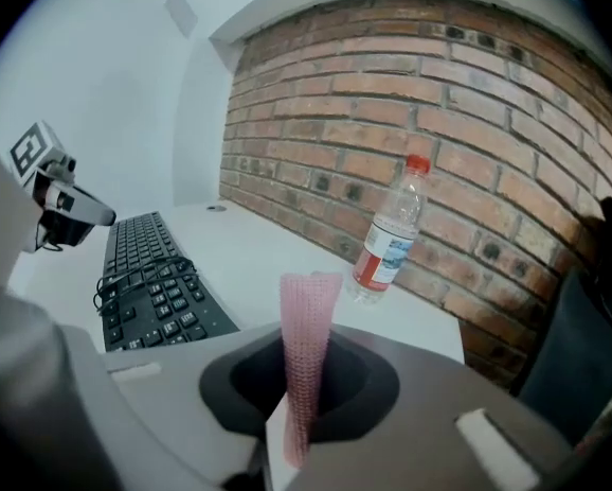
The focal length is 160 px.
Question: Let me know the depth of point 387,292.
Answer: about 287 mm

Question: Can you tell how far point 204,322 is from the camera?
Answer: about 132 mm

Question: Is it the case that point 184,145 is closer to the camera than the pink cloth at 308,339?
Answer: no

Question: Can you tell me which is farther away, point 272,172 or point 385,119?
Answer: point 272,172

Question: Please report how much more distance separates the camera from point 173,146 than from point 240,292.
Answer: about 217 mm

